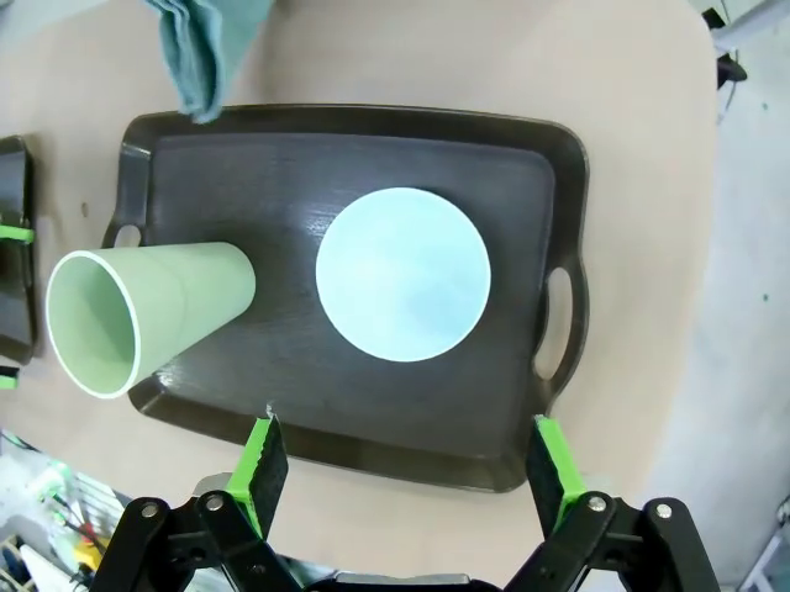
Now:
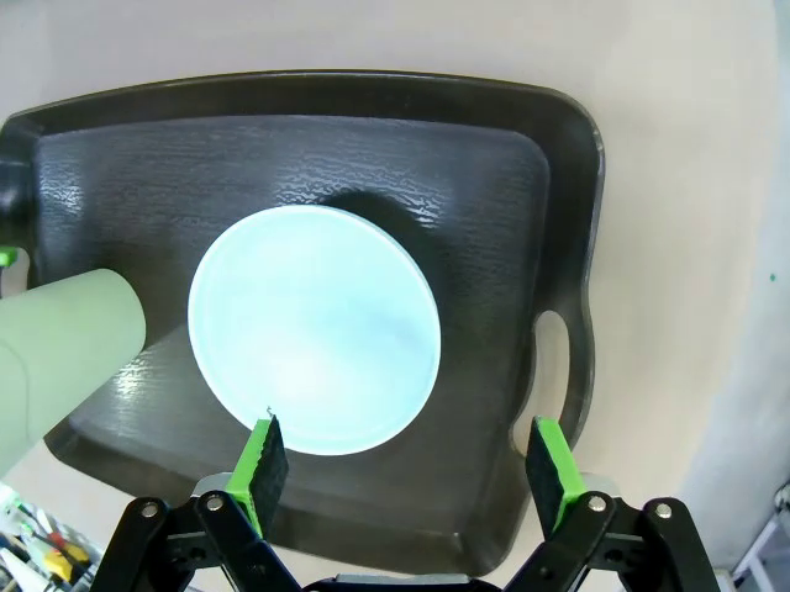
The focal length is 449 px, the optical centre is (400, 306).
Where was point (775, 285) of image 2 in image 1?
[771, 305]
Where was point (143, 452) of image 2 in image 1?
[228, 401]
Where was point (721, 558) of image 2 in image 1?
[727, 574]
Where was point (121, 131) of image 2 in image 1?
[243, 138]
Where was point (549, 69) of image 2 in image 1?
[553, 109]
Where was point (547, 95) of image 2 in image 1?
[551, 125]
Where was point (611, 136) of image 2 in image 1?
[594, 152]
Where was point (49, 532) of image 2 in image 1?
[82, 522]
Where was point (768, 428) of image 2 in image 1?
[768, 442]
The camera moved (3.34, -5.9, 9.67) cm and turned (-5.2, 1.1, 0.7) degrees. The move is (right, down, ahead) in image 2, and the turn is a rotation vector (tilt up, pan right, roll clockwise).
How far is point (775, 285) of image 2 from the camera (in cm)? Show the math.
Same point in image 1: (771, 305)
Lens distortion: too large to triangulate
Estimated depth ≈ 101.1 cm
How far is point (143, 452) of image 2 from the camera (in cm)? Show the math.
Same point in image 1: (228, 401)
Lens distortion: too large to triangulate
Estimated depth ≈ 29.9 cm
